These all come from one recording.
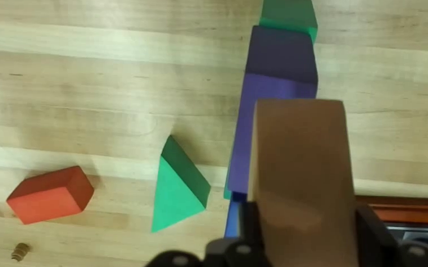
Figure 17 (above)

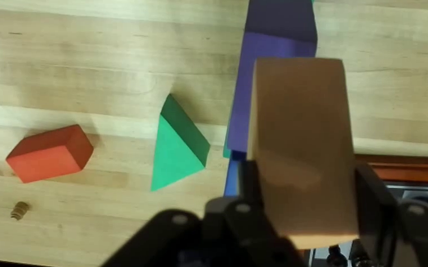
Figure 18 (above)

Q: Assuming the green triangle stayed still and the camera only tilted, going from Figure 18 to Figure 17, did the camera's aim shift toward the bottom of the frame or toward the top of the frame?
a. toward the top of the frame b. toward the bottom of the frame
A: a
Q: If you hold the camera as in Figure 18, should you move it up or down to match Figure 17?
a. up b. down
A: a
